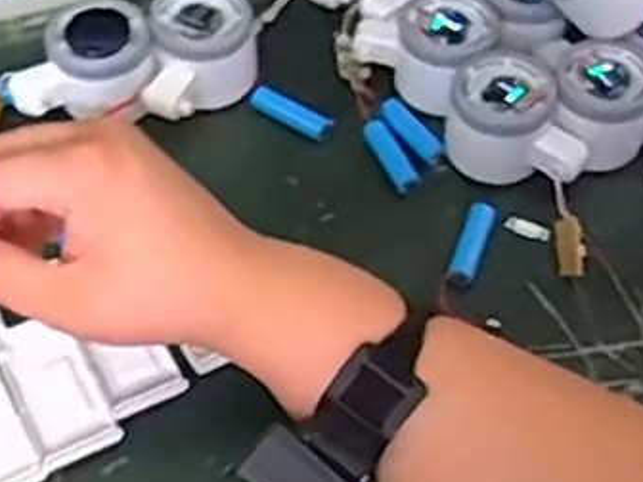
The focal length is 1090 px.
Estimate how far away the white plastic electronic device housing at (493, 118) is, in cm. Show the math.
Opposite edges: (500, 49), (500, 186)
Real size ~ 7.8 cm
Size in the image = 186 - 49 = 137 px
Depth = focal length * real size / size in the image = 1090 * 7.8 / 137 = 62.1 cm
